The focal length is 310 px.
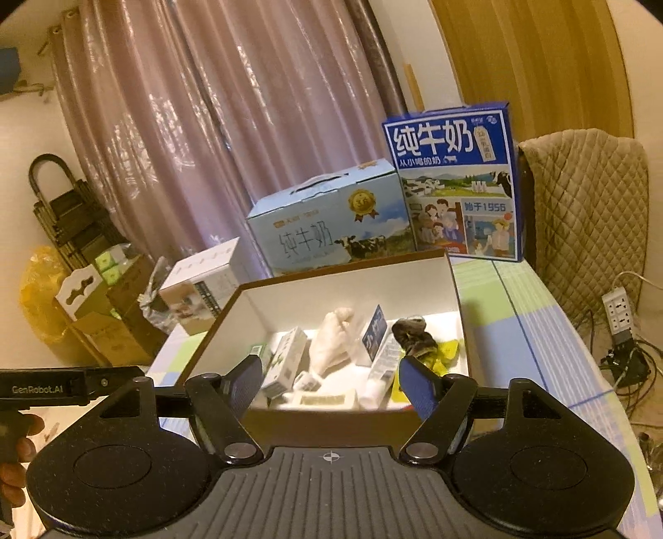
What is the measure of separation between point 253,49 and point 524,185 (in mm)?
1254

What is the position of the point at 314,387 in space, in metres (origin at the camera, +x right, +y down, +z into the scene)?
(-0.024, 0.147, 0.433)

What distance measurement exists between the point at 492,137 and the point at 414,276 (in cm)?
25.6

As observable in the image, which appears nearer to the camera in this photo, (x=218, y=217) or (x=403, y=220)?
(x=403, y=220)

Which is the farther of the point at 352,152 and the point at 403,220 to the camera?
the point at 352,152

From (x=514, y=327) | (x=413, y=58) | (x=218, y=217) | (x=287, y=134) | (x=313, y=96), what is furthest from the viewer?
(x=218, y=217)

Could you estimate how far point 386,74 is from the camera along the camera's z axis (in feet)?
3.537

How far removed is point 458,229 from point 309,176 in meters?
1.023

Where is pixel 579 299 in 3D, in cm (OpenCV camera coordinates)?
(63.4, 3.5, 60.1)

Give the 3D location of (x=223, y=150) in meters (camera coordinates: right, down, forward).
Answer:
(-0.506, -0.637, 1.294)

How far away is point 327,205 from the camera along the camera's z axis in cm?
51.3

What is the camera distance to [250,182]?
4.532 ft

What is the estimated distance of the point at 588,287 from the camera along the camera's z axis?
22.94 inches

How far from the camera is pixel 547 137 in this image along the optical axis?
46.5 centimetres

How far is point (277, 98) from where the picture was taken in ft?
3.929

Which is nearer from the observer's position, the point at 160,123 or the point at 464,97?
the point at 464,97

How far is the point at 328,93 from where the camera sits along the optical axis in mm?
1160

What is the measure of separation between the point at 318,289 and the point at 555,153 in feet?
1.810

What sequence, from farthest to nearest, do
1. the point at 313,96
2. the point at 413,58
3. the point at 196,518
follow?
the point at 313,96
the point at 413,58
the point at 196,518

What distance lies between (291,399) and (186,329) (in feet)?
1.202

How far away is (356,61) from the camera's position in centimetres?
104.3

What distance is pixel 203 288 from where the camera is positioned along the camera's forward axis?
592mm

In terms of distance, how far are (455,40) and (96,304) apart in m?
1.457
